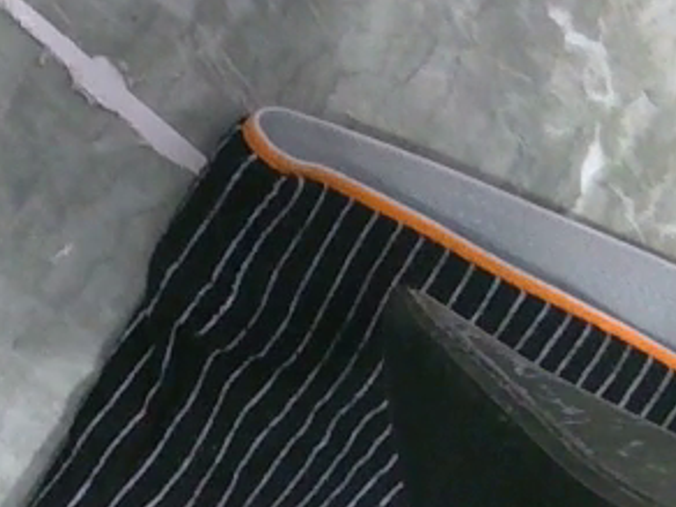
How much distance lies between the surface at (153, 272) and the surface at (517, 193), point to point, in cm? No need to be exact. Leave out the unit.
6

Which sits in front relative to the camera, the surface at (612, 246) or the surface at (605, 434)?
surface at (605, 434)

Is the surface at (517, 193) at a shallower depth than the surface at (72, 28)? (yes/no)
No.

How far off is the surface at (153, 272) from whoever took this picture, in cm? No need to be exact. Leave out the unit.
16

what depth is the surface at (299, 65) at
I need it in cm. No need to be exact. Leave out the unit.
15

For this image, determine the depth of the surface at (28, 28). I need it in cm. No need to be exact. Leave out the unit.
14

